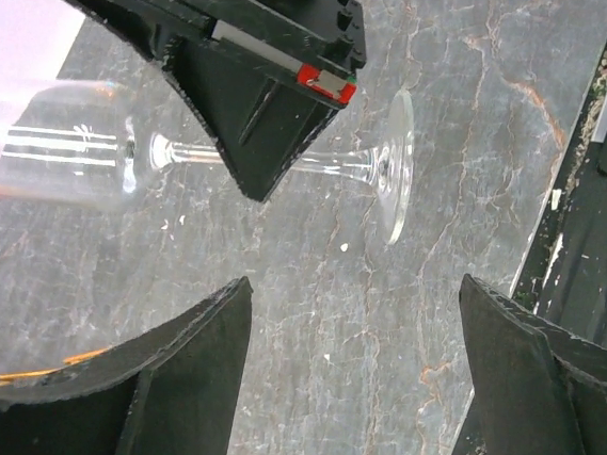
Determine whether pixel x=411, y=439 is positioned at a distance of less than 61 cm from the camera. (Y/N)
Y
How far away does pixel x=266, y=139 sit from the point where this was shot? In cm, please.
It's 20.1 cm away.
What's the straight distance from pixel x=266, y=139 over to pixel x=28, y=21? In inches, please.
26.3 in or so.
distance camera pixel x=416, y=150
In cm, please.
About 41.0 cm from the camera.
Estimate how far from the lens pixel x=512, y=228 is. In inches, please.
Somewhere near 13.8 in.
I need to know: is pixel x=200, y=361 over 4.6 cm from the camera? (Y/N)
Y
